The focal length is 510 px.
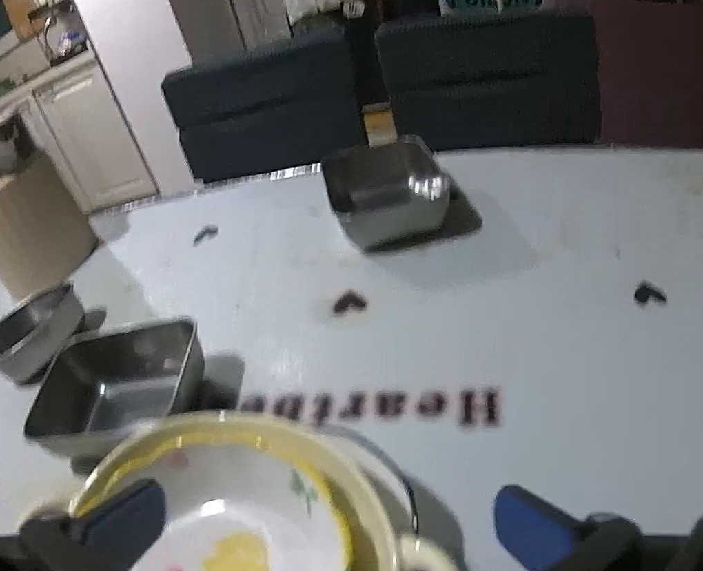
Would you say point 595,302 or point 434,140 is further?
point 434,140

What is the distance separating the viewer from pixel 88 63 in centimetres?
199.3

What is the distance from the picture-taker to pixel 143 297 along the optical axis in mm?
488

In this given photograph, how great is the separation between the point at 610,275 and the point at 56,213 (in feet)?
1.952

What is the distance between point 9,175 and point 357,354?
457 millimetres

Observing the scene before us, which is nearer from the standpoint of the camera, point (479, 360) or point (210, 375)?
point (479, 360)

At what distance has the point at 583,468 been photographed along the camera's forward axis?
0.831ft

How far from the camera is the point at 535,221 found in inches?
17.43

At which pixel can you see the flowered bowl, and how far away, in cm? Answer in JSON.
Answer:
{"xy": [241, 521], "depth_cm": 23.9}

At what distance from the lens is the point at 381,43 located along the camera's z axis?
2.679ft

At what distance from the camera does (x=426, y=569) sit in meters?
0.174

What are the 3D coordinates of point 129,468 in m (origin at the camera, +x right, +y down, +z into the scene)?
(-0.118, 0.094, 0.240)

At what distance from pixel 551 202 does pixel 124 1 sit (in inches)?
81.99

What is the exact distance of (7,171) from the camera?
48.6 cm

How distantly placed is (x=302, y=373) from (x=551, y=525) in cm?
27.9

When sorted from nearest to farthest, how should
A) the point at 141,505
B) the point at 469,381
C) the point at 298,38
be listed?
the point at 141,505 → the point at 469,381 → the point at 298,38

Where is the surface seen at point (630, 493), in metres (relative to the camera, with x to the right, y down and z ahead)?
(0.156, 0.108, 0.234)

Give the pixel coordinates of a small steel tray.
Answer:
(390, 194)

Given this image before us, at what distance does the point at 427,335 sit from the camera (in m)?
0.362

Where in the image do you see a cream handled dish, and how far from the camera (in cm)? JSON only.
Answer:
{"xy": [401, 563], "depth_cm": 17.8}
